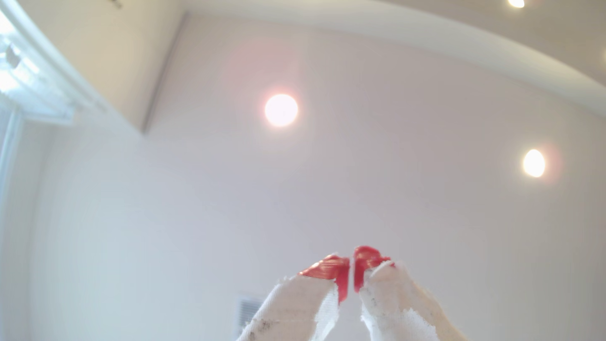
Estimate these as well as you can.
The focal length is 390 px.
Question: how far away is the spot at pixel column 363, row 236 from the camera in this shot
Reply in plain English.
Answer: Roughly 107.3 cm.

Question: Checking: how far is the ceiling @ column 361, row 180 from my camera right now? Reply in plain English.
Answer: About 110.4 cm from the camera.

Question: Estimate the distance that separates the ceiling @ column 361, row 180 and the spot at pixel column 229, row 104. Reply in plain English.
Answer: 44.9 cm

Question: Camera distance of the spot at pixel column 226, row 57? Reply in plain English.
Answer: About 115.8 cm from the camera.

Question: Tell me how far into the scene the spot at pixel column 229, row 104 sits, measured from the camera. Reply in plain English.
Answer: Looks like 112.8 cm.

